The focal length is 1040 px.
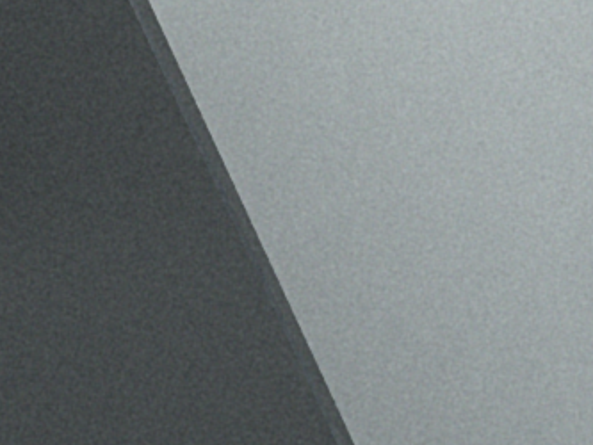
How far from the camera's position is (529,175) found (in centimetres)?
120.0

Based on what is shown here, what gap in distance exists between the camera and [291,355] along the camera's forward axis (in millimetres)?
442

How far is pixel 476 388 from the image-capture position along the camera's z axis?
1.276 metres

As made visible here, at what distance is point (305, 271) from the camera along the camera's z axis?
1.240 m

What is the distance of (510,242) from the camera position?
4.013 ft

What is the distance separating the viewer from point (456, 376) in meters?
1.272

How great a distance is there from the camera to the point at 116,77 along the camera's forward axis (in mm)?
411
